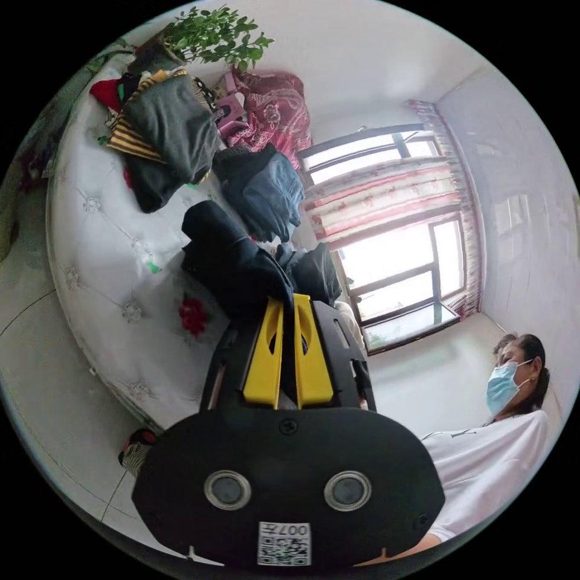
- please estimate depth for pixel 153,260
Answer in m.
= 0.273
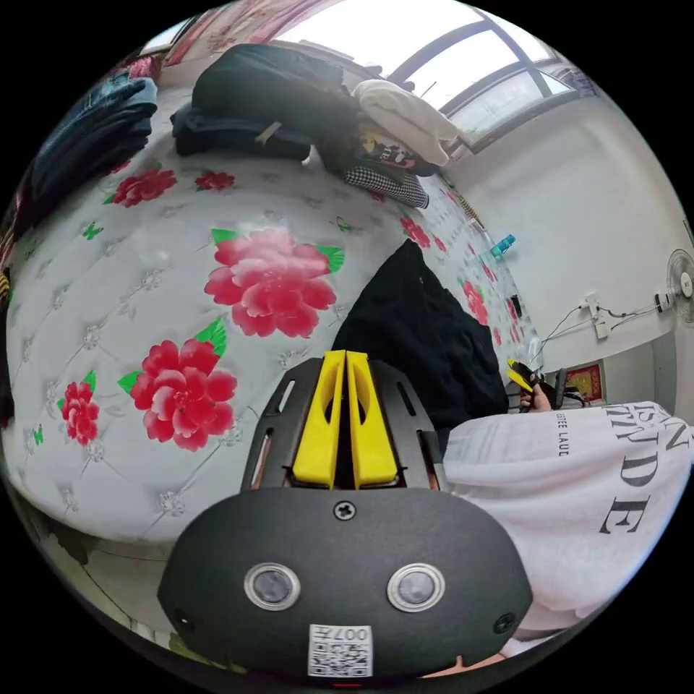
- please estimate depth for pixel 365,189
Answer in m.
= 0.546
